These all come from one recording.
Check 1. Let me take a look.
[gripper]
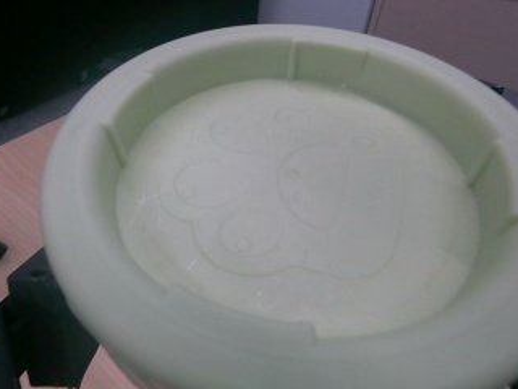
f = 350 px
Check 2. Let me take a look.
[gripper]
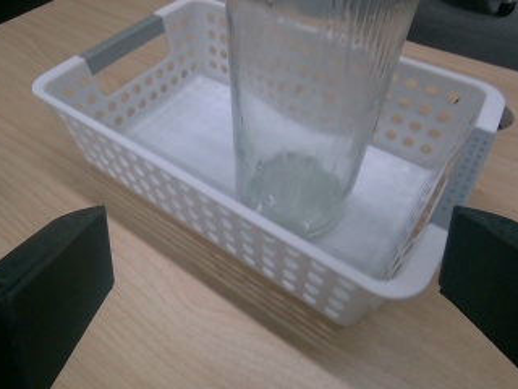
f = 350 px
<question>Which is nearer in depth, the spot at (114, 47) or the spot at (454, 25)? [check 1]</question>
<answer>the spot at (454, 25)</answer>
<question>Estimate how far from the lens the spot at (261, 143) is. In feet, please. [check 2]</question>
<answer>0.6 ft</answer>
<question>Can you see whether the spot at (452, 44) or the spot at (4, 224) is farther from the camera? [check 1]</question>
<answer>the spot at (452, 44)</answer>
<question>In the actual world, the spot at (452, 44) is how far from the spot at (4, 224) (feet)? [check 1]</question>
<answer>4.7 ft</answer>
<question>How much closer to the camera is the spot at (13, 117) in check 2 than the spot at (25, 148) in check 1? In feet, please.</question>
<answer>0.6 ft</answer>
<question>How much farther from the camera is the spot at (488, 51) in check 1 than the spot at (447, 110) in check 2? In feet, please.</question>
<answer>3.2 ft</answer>
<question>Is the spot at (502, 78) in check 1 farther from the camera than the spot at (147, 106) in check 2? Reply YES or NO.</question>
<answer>YES</answer>
